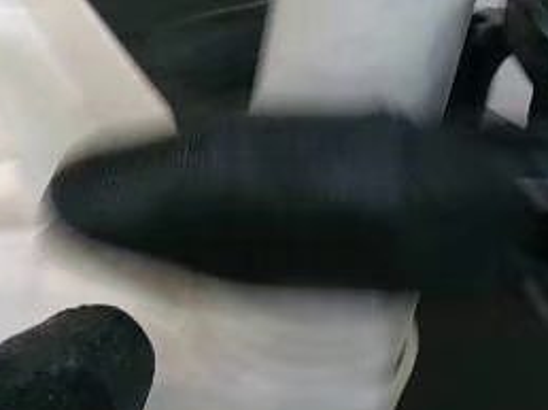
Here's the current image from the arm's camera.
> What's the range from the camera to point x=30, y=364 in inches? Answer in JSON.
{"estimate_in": 3.1}
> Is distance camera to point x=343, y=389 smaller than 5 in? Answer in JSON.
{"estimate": false}
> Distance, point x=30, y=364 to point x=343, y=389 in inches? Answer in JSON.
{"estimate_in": 5.8}
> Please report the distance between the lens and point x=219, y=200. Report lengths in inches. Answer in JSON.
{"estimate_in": 4.5}
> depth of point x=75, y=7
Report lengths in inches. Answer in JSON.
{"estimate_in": 14.8}
